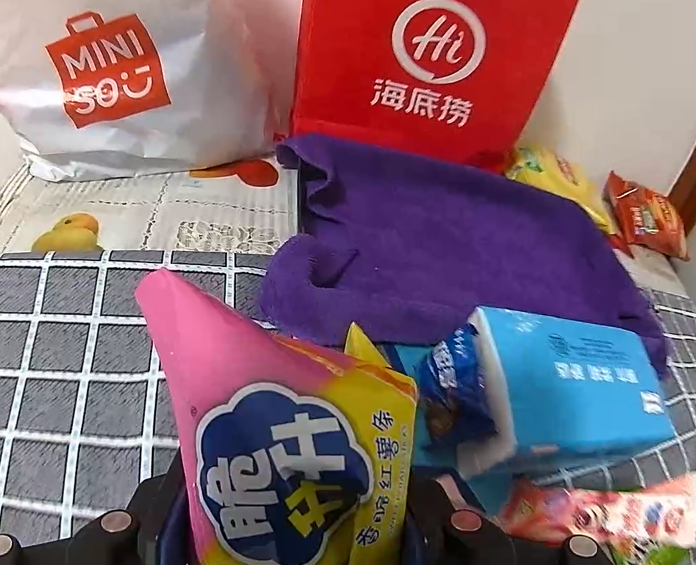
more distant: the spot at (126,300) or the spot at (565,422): The spot at (126,300)
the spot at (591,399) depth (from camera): 196 mm
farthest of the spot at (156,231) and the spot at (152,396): The spot at (156,231)
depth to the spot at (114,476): 160 mm
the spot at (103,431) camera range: 174 mm
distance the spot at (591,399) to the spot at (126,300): 281 mm
